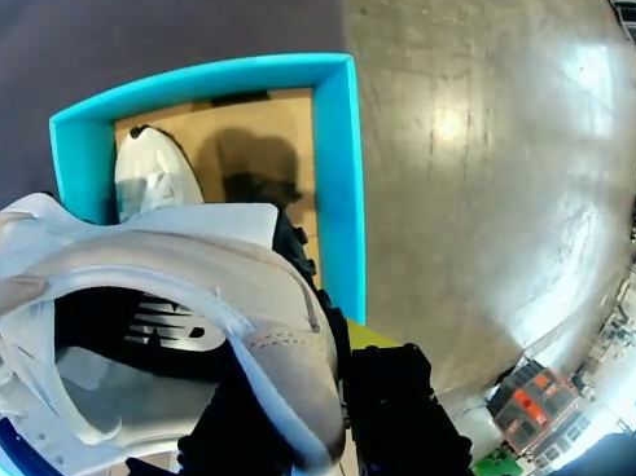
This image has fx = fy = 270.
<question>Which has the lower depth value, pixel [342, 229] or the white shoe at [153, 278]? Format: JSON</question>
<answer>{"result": "white shoe at [153, 278]"}</answer>
